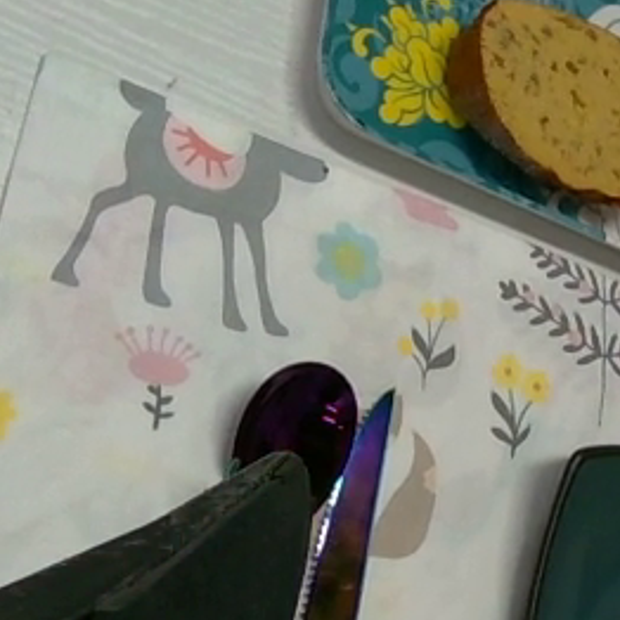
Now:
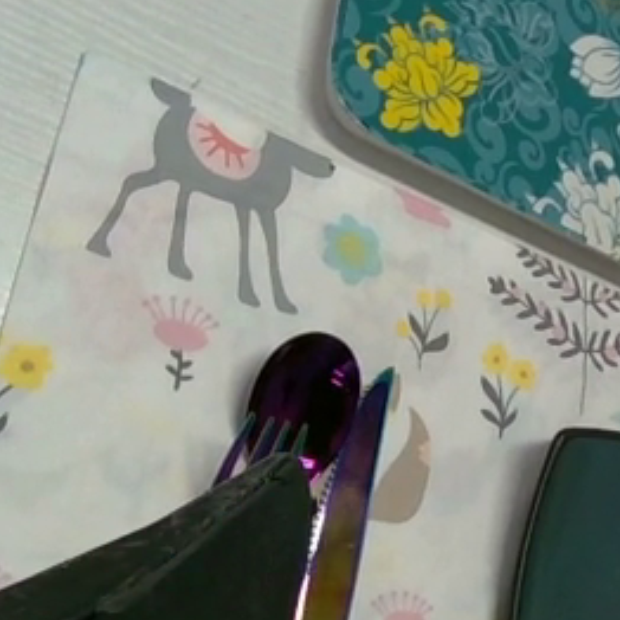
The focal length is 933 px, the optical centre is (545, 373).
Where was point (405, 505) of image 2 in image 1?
[409, 537]
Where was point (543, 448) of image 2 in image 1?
[559, 466]
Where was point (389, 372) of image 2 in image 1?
[390, 394]
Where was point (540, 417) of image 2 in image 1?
[556, 432]
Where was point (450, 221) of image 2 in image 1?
[457, 222]
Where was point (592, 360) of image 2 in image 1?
[612, 366]
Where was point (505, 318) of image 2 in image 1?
[517, 325]
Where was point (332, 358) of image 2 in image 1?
[324, 394]
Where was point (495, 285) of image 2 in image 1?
[506, 289]
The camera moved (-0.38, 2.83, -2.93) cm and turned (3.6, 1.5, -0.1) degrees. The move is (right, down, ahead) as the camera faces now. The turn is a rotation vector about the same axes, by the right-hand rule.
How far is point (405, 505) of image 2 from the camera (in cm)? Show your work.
In image 1: (409, 537)
Lens distortion: small
Corrected for the turn = (409, 537) rotated by (-3.6, -1.5, 0.1) degrees = (382, 599)
Shift in y = 599 - 505 = 94 px
Pixels from centre = 599 - 373 = 226 px
Depth = (focal length × move down - pixels from centre × move ahead) / shift = (933 × 2.83 - 226 × (-2.93)) / 94 = (2640.39 - (-662.18)) / 94 = 3302.57 / 94 = 35.1 cm
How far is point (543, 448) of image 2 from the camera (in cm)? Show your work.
In image 1: (559, 466)
Lens distortion: small
Corrected for the turn = (559, 466) rotated by (-3.6, -1.5, 0.1) degrees = (534, 526)
Shift in y = 526 - 448 = 78 px
Pixels from centre = 526 - 373 = 153 px
Depth = (focal length × move down - pixels from centre × move ahead) / shift = (933 × 2.83 - 153 × (-2.93)) / 78 = (2640.39 - (-448.29)) / 78 = 3088.68 / 78 = 39.6 cm
